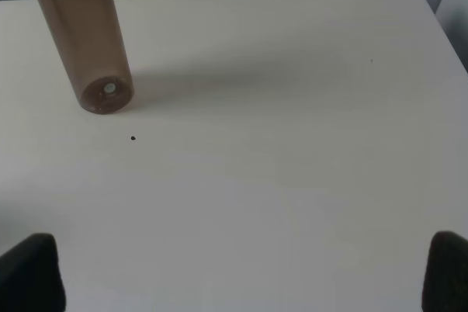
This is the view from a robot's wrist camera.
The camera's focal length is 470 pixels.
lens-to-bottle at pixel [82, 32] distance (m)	0.435
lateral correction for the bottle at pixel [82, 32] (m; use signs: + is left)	0.124
